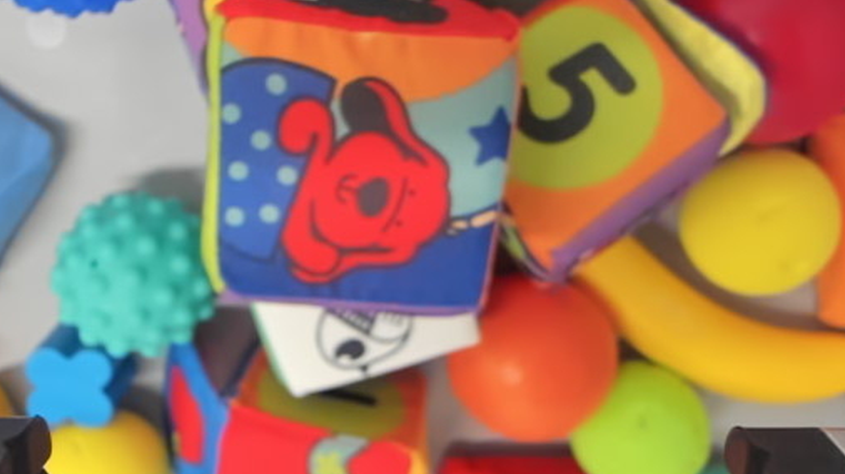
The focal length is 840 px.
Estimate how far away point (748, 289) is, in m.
0.35
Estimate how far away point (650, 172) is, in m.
0.28
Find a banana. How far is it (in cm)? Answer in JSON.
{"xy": [737, 356], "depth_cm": 37.0}
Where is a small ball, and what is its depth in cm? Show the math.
Position in the image: (762, 219)
Endpoints: (760, 151), (760, 294)
Apparent size = 294 - 151 = 143 px
Physical size ≈ 5.8 cm
Depth = focal length × physical size / apparent size = 840 × 5.8 / 143 = 34.1 cm
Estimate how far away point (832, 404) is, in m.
0.42
